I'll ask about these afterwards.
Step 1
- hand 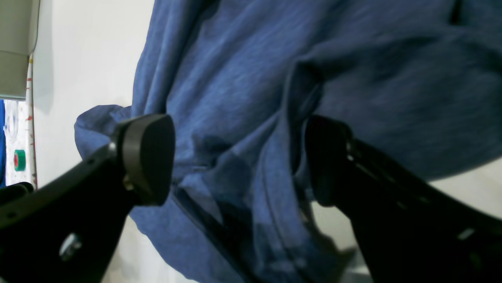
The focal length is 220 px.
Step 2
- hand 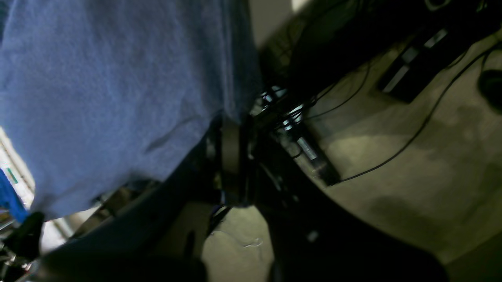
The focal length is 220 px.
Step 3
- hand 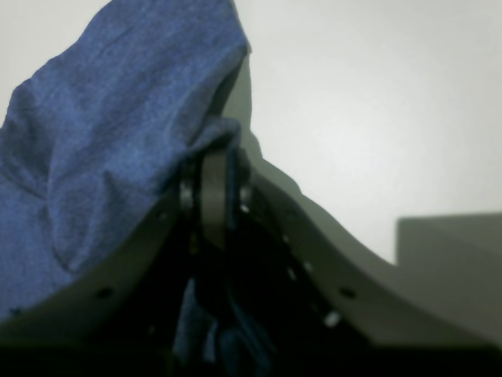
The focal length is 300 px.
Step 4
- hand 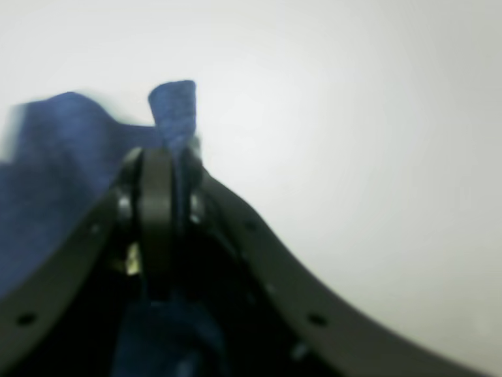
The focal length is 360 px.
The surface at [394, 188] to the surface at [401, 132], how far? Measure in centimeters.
2.4 centimeters

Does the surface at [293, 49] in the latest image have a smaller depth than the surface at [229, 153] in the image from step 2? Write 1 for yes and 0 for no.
0

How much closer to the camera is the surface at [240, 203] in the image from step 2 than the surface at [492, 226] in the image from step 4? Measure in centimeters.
7.3 centimeters

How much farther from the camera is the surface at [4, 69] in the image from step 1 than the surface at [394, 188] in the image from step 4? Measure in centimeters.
23.8 centimeters

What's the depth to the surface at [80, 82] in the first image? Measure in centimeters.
30.6 centimeters

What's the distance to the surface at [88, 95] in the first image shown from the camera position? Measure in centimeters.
29.2 centimeters

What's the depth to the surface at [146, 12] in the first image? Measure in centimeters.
23.0 centimeters

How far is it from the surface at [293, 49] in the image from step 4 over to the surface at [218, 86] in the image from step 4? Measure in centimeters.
3.5 centimeters

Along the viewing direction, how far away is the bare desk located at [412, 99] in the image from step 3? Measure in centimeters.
11.3 centimeters

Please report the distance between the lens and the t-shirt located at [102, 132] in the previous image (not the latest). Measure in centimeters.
13.2 centimeters

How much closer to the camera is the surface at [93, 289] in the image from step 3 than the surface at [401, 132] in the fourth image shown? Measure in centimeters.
10.5 centimeters

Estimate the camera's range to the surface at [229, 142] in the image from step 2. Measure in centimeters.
9.0 centimeters

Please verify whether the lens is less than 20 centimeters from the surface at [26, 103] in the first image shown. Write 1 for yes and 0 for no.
0

